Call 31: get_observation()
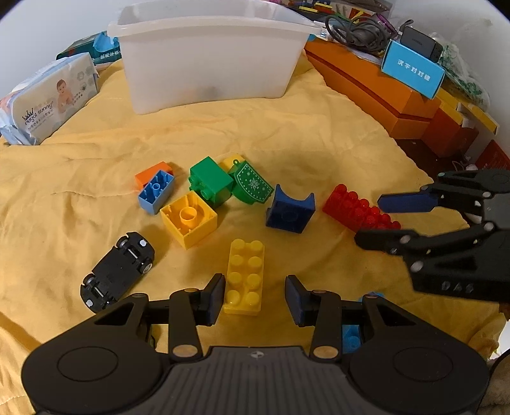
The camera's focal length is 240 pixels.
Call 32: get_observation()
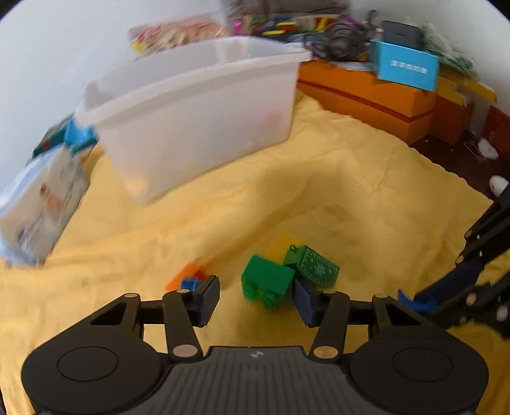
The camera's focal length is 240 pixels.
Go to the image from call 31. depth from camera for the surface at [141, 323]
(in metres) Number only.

0.074

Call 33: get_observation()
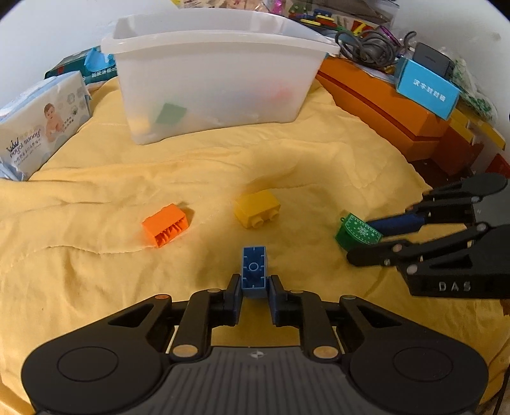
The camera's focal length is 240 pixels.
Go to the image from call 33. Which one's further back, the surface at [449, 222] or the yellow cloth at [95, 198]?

yellow cloth at [95, 198]

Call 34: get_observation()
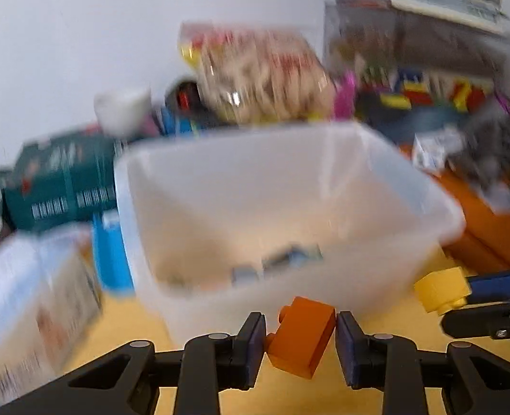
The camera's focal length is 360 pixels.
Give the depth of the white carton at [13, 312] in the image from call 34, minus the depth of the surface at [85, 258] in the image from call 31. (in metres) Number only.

0.072

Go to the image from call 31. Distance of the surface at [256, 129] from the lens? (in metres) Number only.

0.266

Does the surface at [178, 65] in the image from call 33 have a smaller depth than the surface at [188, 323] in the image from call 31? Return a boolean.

false

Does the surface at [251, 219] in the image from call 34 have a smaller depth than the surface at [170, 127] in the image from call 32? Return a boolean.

false

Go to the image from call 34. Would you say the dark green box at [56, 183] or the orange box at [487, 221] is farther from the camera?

dark green box

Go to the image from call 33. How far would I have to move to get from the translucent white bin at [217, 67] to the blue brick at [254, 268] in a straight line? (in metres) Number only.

0.198

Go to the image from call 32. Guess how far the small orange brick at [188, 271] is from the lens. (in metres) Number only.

0.187

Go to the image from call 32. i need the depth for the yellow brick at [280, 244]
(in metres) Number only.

0.183

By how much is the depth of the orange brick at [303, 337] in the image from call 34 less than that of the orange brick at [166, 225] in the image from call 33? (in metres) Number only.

0.038

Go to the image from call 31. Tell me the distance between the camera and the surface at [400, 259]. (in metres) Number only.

0.190

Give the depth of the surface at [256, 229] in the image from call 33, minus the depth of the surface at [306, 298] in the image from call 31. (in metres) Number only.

0.084

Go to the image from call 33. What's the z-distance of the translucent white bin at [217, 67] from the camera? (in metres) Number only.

0.201

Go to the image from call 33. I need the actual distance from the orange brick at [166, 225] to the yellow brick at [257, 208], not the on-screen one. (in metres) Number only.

0.072

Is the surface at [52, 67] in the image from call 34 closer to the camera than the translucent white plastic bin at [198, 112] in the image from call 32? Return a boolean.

false

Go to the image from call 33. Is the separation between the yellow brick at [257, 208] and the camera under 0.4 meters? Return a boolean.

true

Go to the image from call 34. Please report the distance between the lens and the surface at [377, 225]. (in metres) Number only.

0.382

